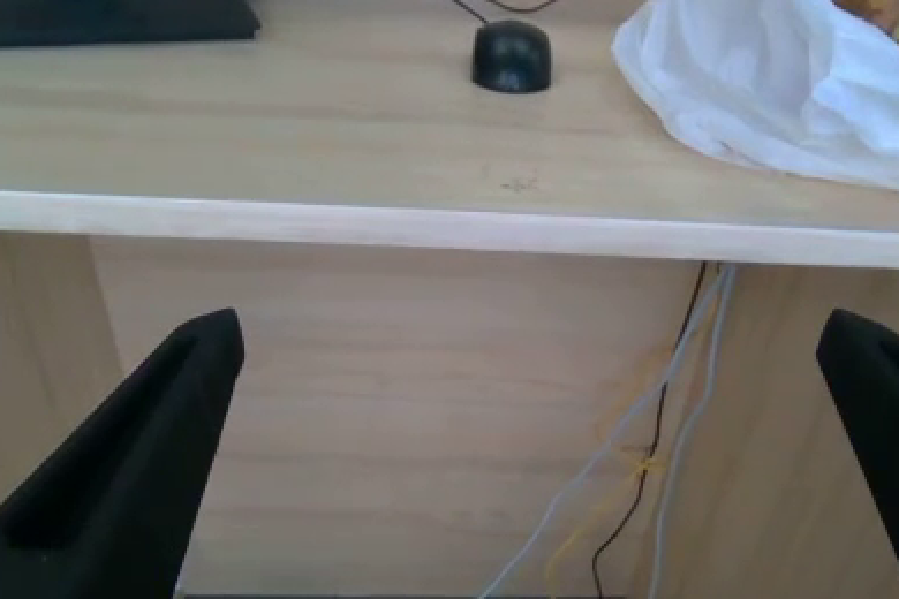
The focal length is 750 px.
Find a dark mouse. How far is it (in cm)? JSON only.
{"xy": [510, 51], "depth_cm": 45.0}
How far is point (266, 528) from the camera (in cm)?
116.6
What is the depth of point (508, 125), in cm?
41.2
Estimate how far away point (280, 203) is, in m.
0.328
